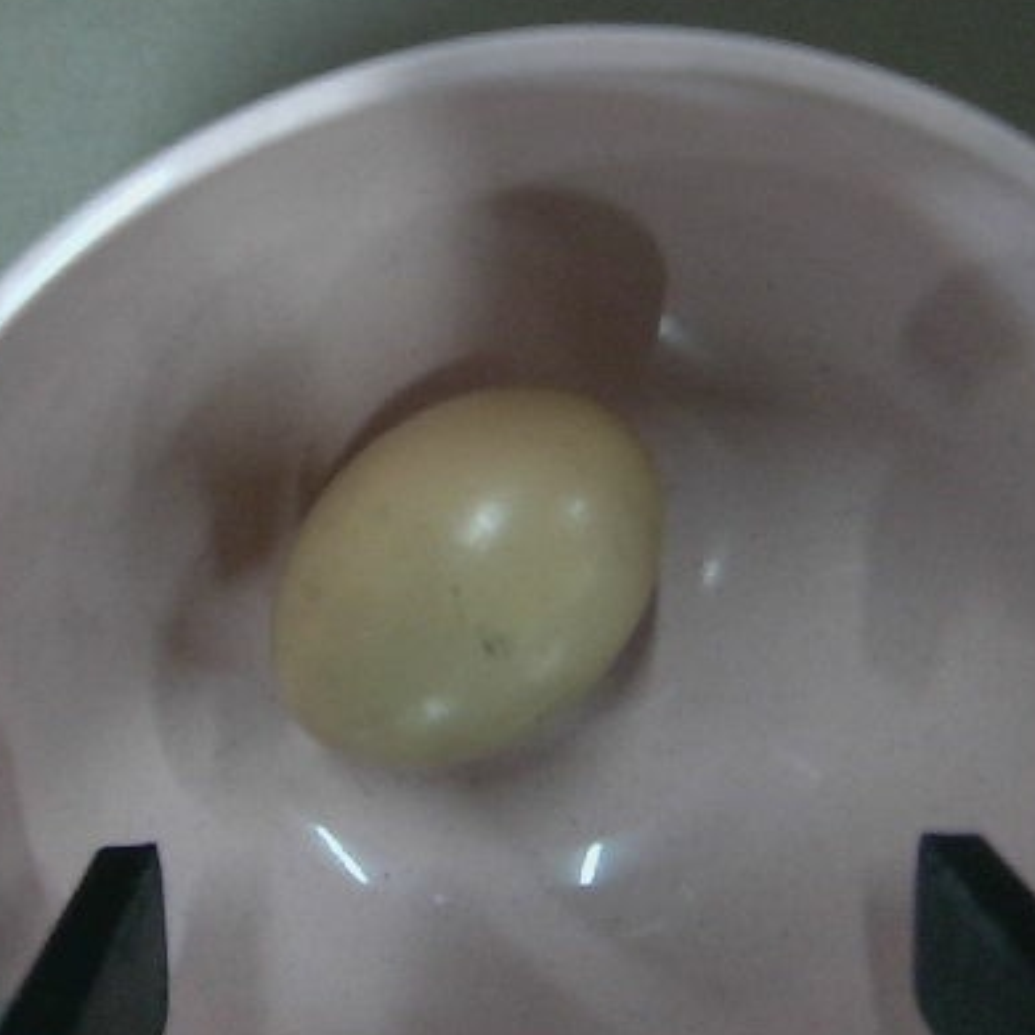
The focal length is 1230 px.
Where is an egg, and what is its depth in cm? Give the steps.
Position in the image: (471, 566)
Edge pixels: (311, 733), (623, 422)
Apparent size = sqrt((623 - 311)^2 + (733 - 422)^2) = 441 px
True size ≈ 5.7 cm
Depth = focal length * true size / apparent size = 1230 * 5.7 / 441 = 15.9 cm
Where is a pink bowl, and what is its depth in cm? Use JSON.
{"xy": [962, 439], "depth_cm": 15.0}
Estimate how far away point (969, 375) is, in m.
0.141
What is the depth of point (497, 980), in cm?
17.4
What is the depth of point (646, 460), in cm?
16.3
